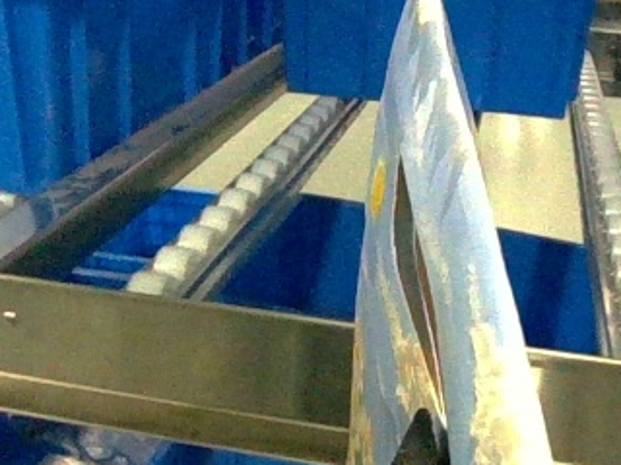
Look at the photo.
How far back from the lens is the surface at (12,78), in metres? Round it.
The distance from the camera to the surface at (12,78) is 0.55 metres.
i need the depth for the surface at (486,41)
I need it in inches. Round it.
From the lens, the surface at (486,41) is about 32 inches away.
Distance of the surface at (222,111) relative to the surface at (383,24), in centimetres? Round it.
The estimated distance from the surface at (222,111) to the surface at (383,24) is 20 centimetres.
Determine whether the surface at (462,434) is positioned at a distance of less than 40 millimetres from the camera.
No.
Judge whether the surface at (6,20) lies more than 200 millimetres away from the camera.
Yes.
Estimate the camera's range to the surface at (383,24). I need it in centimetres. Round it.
Measured from the camera, the surface at (383,24) is 84 centimetres away.
